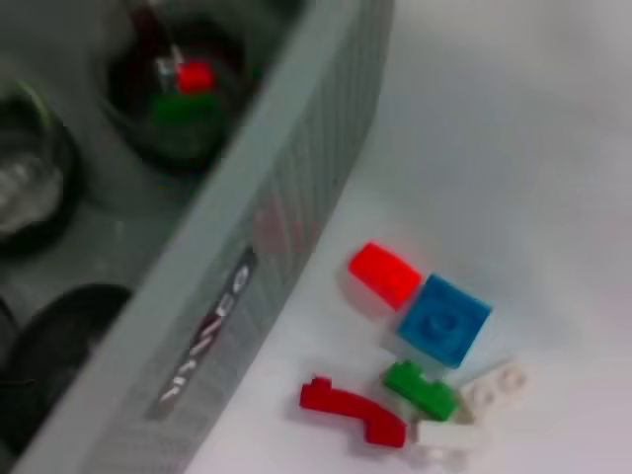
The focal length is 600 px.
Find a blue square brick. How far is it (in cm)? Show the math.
Position in the image: (441, 325)
Opposite edges: (413, 303), (473, 339)
Size in pixels = √((473 - 413)² + (339 - 303)²) = 70 px
True size ≈ 3.1 cm
Depth = focal length × true size / size in pixels = 600 × 3.1 / 70 = 26.6 cm
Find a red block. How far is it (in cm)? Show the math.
Position in the image: (376, 267)
Opposite edges: (360, 252), (412, 295)
Size in pixels = √((412 - 360)² + (295 - 252)²) = 67 px
True size ≈ 3.2 cm
Depth = focal length × true size / size in pixels = 600 × 3.2 / 67 = 28.7 cm
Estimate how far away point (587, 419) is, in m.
0.271
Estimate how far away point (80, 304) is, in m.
0.224
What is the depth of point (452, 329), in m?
0.275
